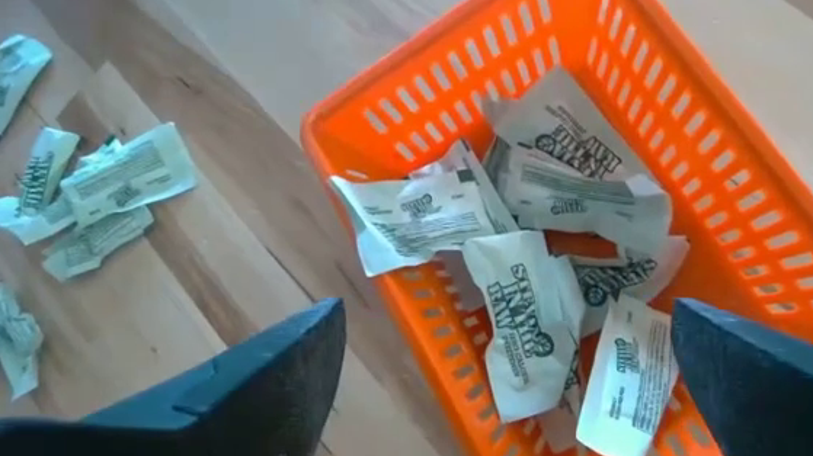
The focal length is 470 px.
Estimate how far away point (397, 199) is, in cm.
16.5
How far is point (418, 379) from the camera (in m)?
0.194
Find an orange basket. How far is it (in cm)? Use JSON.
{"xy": [777, 267], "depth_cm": 14.4}
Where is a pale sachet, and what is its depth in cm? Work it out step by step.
Position in the image: (634, 369)
Edges: (592, 371), (669, 392)
Apparent size = √((669 − 592)² + (392 − 371)²) = 80 px
Real size ≈ 2.5 cm
Distance from the camera = focal length × real size / apparent size = 470 × 2.5 / 80 = 14.7 cm
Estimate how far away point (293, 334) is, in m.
0.085
